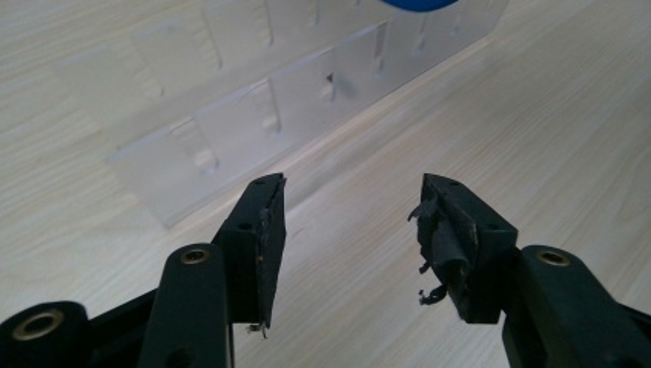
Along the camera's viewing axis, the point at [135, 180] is 141 mm out.
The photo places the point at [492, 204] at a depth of 199 mm.
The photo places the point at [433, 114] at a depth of 235 mm.
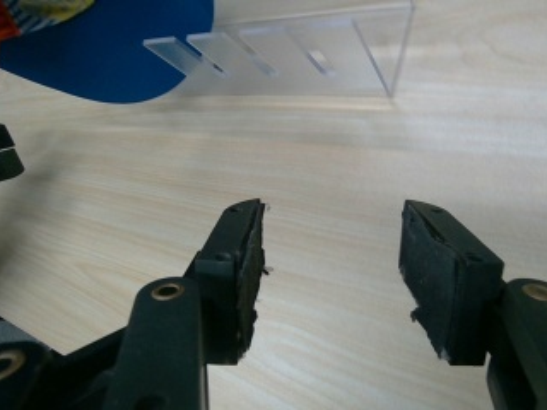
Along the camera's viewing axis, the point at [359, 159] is 214 mm out.
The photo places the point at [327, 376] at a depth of 192 mm.
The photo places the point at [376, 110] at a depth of 216 mm.
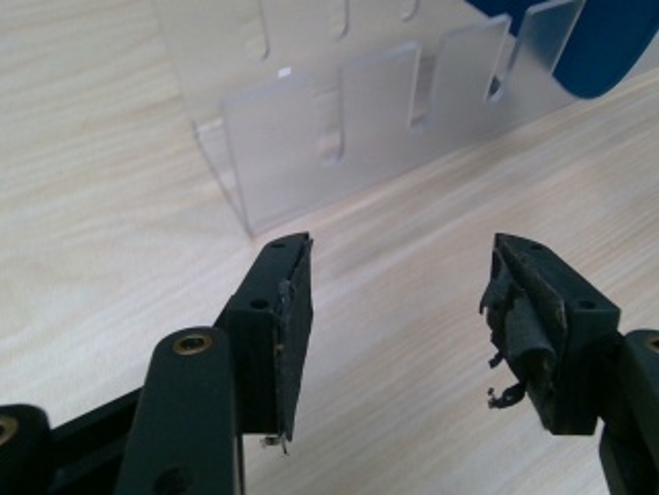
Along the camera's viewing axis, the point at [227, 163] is 198 mm out.
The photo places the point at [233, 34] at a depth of 178 mm.
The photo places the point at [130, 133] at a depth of 208 mm.
